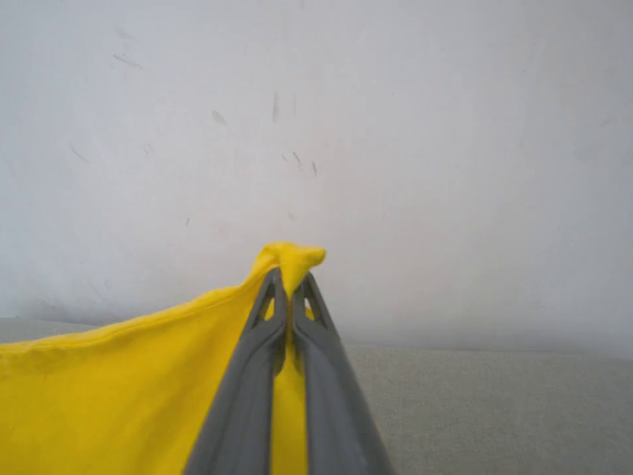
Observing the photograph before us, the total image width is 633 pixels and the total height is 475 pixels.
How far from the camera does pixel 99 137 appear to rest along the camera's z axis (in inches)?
14.12

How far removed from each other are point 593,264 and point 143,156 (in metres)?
0.54

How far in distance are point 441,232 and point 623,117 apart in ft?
0.61

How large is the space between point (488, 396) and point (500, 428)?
0.03 meters

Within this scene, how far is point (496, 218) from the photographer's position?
1.195ft

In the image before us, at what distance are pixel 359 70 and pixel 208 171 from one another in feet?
0.64

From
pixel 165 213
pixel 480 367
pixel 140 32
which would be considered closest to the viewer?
pixel 140 32

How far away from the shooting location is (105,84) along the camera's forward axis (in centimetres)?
32.0

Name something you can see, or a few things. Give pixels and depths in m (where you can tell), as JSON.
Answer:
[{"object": "T-shirt", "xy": [68, 396]}, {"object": "table", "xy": [529, 410], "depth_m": 0.313}]

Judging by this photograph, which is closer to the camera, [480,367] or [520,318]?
[480,367]

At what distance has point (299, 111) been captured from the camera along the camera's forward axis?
0.32m

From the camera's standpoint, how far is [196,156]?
35.9 cm

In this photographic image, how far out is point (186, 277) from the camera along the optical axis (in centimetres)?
49.2

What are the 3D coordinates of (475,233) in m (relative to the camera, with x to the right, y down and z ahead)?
(0.179, -0.004, 0.380)

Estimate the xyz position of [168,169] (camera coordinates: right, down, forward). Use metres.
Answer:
(-0.177, -0.082, 0.375)

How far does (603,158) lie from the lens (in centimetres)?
31.3

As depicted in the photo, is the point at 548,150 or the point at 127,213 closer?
the point at 548,150

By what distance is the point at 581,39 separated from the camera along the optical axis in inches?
10.28
